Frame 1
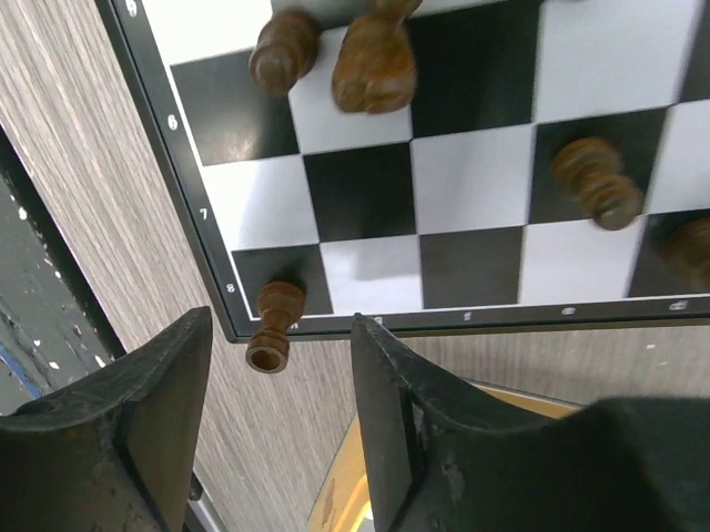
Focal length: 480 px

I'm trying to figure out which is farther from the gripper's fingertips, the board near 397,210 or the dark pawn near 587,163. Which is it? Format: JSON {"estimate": "dark pawn"}
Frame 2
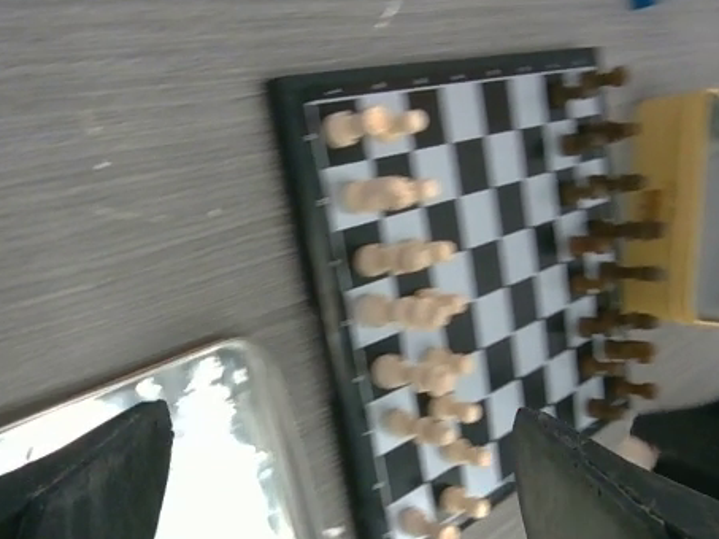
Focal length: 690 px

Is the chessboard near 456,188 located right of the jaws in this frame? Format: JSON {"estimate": true}
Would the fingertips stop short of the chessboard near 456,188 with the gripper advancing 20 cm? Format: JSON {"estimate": true}
